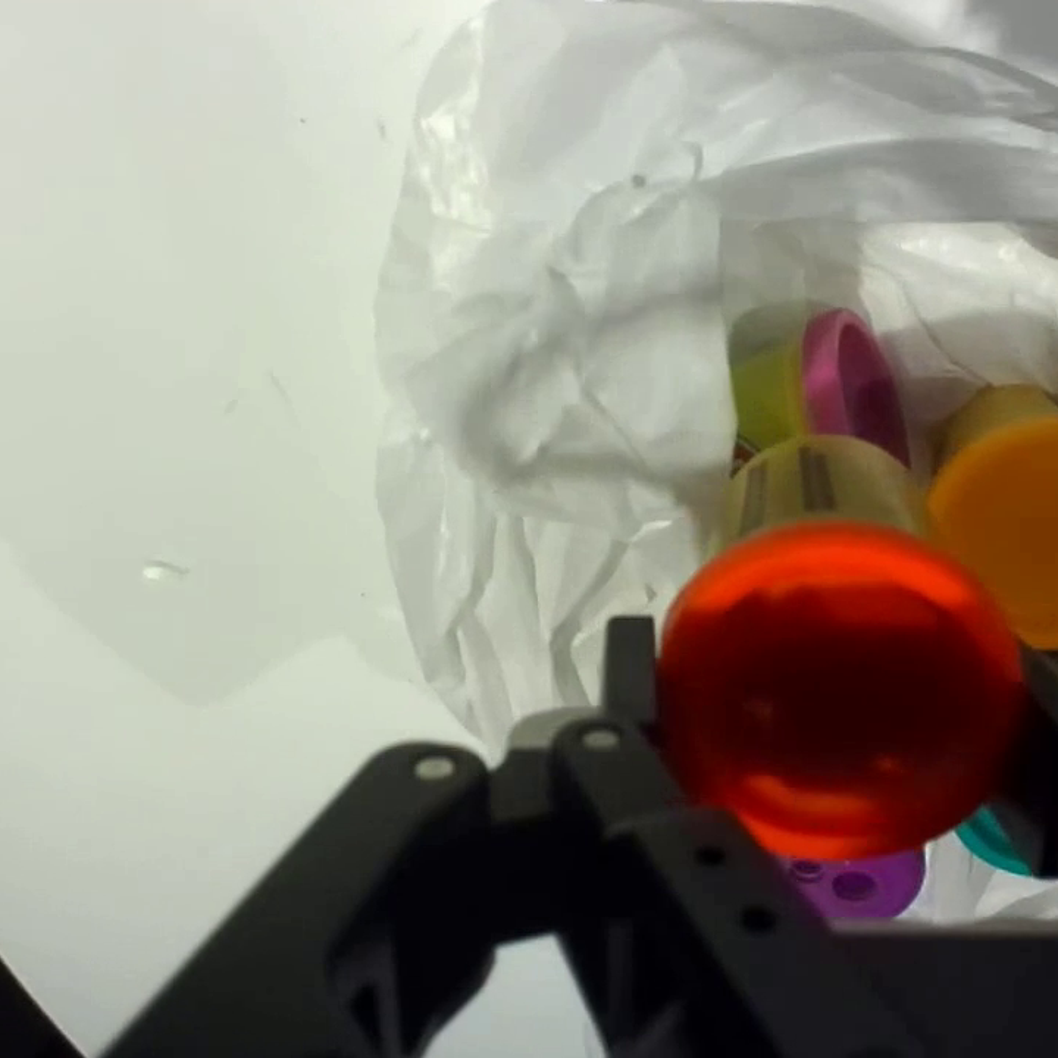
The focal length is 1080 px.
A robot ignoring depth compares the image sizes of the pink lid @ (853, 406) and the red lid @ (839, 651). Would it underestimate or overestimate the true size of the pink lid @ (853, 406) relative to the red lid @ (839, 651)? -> underestimate
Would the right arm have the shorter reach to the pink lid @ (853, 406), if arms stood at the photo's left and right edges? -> yes
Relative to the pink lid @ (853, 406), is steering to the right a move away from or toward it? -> toward
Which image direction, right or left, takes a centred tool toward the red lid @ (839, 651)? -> right
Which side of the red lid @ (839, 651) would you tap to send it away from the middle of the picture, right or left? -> left
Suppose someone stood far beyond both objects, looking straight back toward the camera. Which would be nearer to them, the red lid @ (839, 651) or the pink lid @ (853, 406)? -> the pink lid
